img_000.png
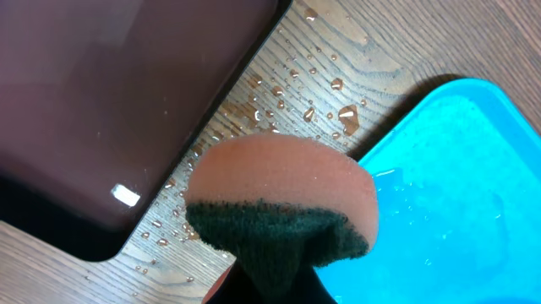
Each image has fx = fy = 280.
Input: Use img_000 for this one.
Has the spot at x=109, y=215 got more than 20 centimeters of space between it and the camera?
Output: yes
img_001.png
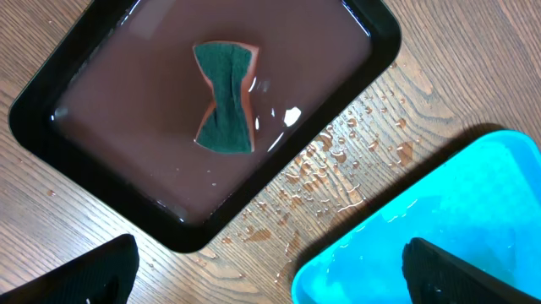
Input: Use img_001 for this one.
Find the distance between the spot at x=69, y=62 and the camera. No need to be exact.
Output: ~22 centimeters
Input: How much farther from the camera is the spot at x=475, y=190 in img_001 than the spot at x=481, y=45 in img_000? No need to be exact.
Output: 7 centimeters
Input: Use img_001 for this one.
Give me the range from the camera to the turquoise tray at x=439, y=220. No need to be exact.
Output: ~31 centimeters
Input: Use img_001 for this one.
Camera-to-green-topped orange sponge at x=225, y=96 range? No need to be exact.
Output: ~22 centimeters
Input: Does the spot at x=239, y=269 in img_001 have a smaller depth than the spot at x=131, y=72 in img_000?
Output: no
